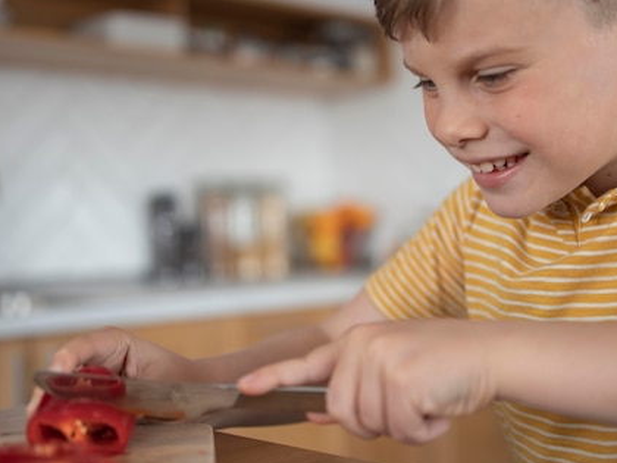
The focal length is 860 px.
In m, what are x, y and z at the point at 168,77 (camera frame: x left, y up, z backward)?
(0.47, 0.51, -2.84)

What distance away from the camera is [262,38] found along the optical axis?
9.97 ft

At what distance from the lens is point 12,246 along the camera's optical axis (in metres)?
2.48

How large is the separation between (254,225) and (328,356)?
233 centimetres

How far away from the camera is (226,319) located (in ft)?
7.55

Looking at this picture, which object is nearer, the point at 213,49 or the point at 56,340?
the point at 56,340

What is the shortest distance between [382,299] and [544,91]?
0.37 meters

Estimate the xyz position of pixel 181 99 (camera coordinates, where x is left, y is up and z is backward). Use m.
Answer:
(0.43, 0.45, -2.88)

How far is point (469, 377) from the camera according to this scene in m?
0.56

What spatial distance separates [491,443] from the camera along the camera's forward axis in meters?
2.29

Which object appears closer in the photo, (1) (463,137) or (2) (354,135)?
(1) (463,137)

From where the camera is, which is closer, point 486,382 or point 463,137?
point 486,382

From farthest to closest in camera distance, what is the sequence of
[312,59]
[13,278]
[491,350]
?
1. [312,59]
2. [13,278]
3. [491,350]

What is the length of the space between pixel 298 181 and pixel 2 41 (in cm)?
136

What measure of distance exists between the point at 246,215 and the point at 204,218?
144 mm

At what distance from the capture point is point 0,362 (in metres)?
1.88

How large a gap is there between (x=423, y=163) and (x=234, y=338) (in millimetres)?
1065

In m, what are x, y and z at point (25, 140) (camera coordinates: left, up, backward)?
(0.84, 0.27, -2.52)

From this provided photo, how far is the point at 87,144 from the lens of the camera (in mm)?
2654

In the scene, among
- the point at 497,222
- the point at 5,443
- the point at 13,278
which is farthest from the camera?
the point at 13,278

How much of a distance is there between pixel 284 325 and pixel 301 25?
4.23ft

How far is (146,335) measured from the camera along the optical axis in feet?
6.95

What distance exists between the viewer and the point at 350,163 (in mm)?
3300
